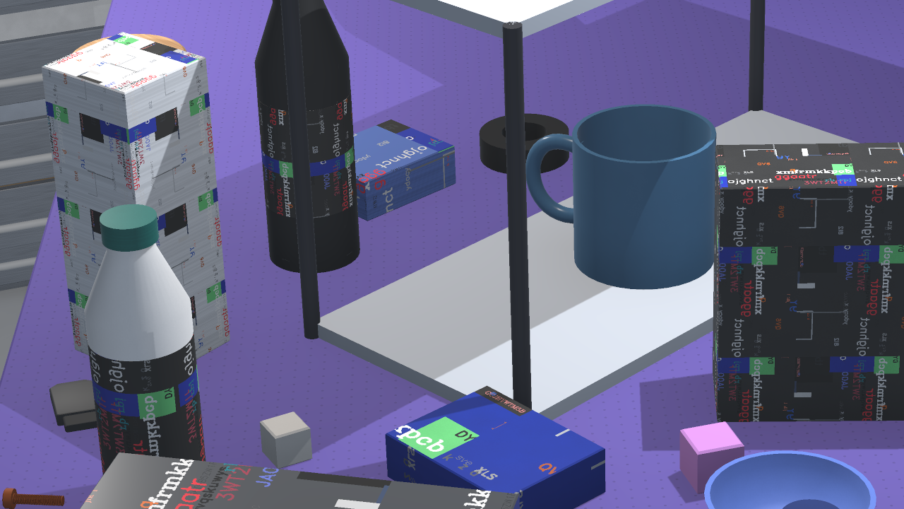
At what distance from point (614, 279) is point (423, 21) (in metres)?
0.503

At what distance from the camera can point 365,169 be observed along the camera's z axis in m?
1.711

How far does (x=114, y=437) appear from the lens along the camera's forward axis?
1.356 meters

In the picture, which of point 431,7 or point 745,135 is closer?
point 431,7

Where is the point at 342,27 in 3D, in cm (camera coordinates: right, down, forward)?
(-8.8, -18.2, 202.4)

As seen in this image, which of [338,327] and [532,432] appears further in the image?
[338,327]

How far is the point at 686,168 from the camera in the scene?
155.3 centimetres

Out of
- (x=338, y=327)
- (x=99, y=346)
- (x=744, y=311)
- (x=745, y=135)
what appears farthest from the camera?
(x=745, y=135)

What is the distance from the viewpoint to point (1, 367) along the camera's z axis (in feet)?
11.116

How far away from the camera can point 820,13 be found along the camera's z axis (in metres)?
2.013

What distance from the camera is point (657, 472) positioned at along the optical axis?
4.625ft

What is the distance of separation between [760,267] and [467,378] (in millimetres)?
195

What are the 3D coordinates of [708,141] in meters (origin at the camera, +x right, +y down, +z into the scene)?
(0.162, -0.072, 1.597)

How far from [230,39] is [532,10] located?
694 mm

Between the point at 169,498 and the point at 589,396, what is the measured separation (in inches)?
11.99

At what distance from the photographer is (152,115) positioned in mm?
1455

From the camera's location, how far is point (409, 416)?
1474 mm

